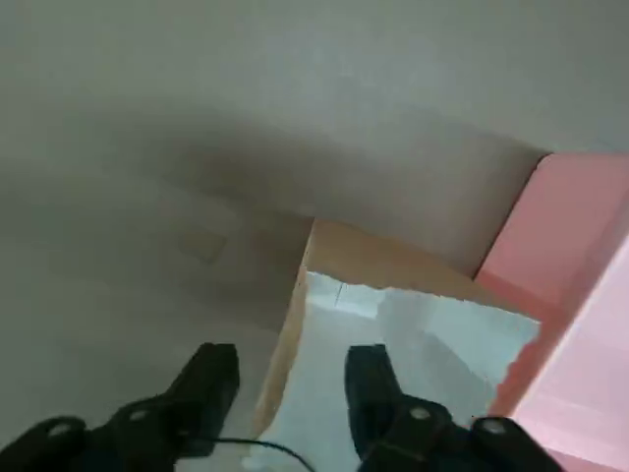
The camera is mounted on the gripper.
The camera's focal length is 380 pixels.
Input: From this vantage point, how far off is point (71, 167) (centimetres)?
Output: 24.2 centimetres
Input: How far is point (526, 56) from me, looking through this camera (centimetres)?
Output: 23.2 centimetres
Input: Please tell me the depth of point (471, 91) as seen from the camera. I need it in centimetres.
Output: 23.7 centimetres
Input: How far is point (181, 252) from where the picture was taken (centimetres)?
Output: 26.3 centimetres
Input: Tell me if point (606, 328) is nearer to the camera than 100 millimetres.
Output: no
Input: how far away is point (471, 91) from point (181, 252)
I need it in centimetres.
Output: 21.8 centimetres
